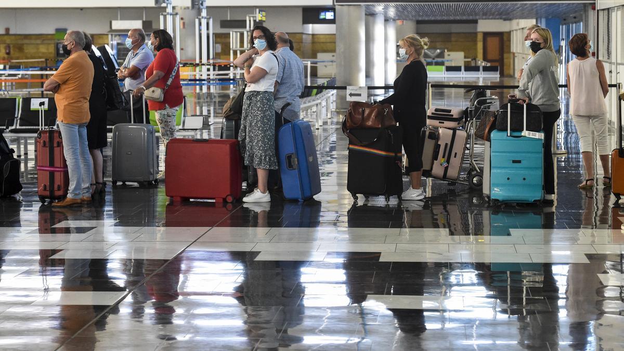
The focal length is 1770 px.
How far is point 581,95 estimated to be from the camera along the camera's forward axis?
629 inches

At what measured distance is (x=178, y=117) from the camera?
2012cm

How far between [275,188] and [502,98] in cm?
3081

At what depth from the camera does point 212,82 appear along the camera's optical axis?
3503 cm

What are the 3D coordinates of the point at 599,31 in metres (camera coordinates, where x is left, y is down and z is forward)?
(-5.20, -2.61, 31.98)

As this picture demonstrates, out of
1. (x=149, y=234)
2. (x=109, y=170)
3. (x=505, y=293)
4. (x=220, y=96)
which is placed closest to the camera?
(x=505, y=293)

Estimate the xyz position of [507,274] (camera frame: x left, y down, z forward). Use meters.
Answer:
(-1.06, 0.54, 9.53)

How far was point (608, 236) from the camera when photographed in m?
11.6

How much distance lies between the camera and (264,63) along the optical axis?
14.2 metres

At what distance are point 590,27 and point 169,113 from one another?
63.5 ft

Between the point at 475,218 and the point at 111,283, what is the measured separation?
4502 mm

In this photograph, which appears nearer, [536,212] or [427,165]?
[536,212]

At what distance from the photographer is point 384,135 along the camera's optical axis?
14312mm

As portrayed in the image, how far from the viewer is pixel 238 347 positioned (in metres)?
7.19

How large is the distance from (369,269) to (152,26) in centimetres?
6265

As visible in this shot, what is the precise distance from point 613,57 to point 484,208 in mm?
16193

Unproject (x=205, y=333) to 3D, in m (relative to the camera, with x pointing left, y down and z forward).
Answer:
(0.46, 0.68, 7.57)

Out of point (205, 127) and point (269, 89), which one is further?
point (205, 127)

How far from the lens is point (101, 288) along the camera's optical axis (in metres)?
9.22

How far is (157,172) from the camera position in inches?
685

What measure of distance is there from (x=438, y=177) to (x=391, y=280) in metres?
7.32

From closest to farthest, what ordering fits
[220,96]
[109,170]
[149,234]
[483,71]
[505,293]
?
[505,293]
[149,234]
[109,170]
[220,96]
[483,71]

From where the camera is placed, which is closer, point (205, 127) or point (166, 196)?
point (166, 196)
